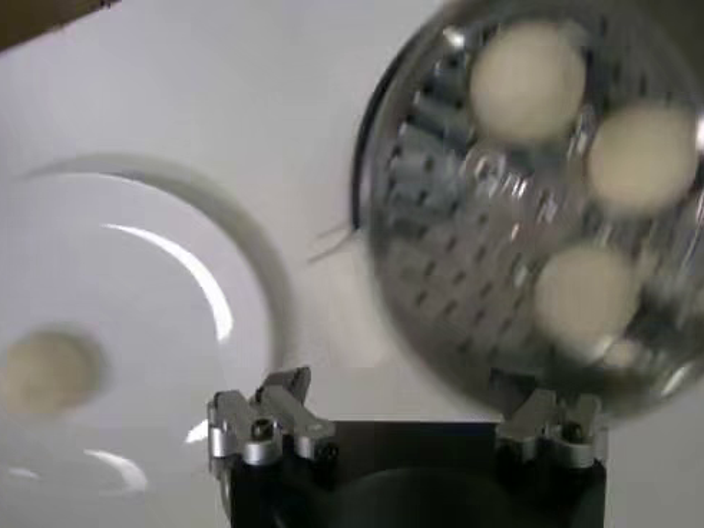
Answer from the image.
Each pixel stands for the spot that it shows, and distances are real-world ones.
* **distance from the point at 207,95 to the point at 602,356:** 16 in.
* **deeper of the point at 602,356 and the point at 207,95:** The point at 207,95.
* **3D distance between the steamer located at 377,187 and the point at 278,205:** 7 in.
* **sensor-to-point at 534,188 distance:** 14 in.
